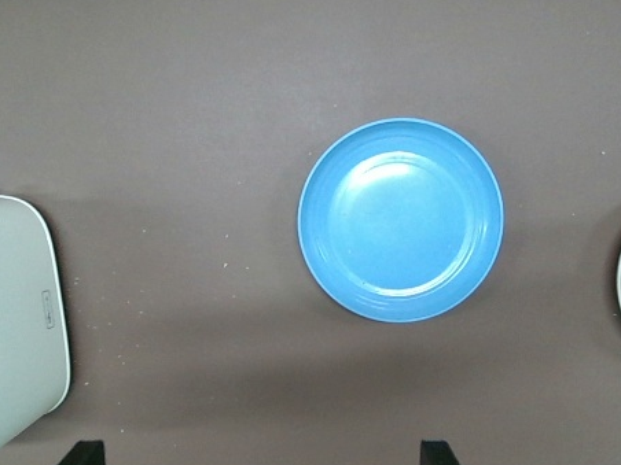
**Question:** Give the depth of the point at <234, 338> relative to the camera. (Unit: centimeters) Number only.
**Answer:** 55.5

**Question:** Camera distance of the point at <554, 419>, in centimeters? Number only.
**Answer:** 55.6

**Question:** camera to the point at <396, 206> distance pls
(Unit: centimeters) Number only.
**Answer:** 53.7

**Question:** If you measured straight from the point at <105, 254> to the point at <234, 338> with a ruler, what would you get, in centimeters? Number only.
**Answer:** 16.1

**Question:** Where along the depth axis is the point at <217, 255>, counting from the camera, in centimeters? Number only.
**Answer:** 54.9

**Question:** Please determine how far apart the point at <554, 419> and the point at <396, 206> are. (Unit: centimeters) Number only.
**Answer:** 28.1

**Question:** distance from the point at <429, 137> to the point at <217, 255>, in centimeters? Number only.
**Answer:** 24.3

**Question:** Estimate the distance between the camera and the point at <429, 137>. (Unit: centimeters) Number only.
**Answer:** 52.4

